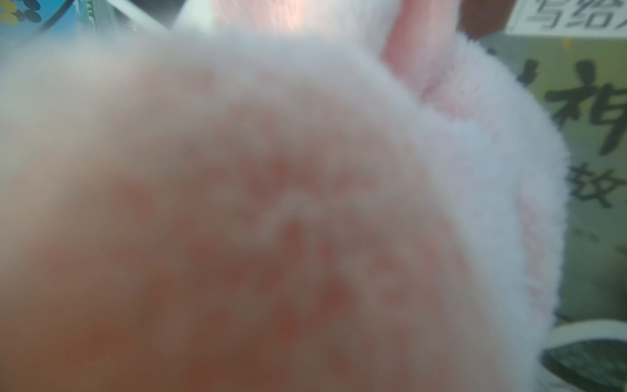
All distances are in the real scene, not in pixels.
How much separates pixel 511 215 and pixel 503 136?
2.3 centimetres

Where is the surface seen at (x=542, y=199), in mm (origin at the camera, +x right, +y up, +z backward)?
(68, -2, -68)

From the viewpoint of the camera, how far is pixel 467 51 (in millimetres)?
70

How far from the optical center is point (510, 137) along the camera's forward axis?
0.224ft

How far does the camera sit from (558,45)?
0.07 metres

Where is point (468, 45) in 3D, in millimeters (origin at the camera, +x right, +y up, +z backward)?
(46, 44, -70)

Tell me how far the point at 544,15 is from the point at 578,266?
74mm

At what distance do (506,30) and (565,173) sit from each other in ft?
0.16

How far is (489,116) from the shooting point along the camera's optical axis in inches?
2.71

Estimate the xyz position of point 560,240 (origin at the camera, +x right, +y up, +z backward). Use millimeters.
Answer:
(75, -14, -69)

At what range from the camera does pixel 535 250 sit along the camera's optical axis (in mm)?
68

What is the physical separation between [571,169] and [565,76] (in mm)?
28

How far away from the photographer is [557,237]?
0.07 m

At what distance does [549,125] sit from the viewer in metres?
0.07

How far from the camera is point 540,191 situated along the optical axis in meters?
0.07

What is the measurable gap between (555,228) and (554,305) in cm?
2.3

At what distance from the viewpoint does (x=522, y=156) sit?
0.224 ft
